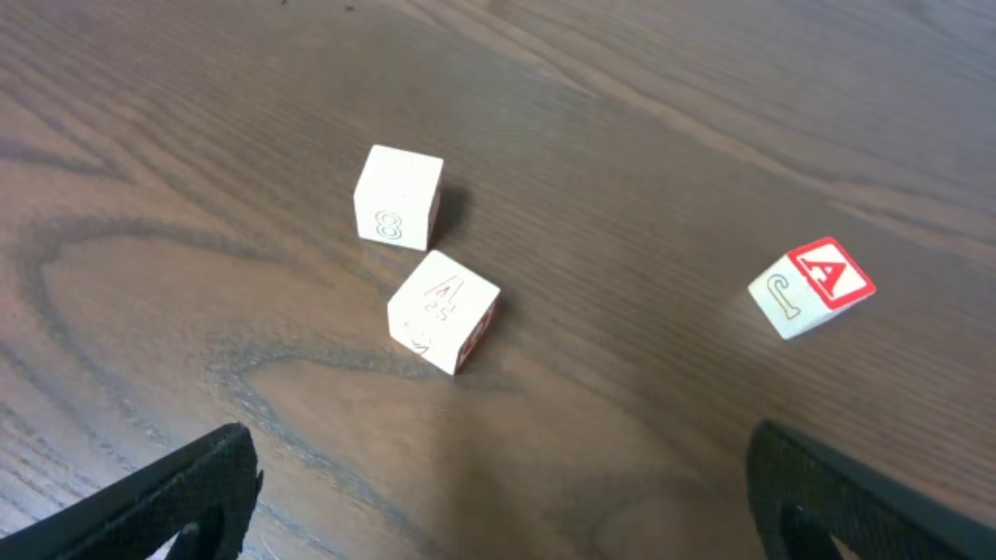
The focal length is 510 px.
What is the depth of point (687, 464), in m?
0.19
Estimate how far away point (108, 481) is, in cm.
16.2
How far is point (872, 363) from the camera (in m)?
0.23
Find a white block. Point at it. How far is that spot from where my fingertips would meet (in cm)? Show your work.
Where the fingertips would meet: pixel (492, 463), depth ≈ 9.5 cm
White block: pixel (441, 305), depth ≈ 17.5 cm
Ahead = object depth - fingertip depth = 17.5 - 9.5 = 8.0 cm
Right of the fingertips ≈ -1.8 cm
Down from the fingertips ≈ -2.5 cm
Distance = sqrt(ahead^2 + right^2 + down^2) = sqrt(8.0^2 + (-1.8)^2 + (-2.5)^2) = 8.6 cm
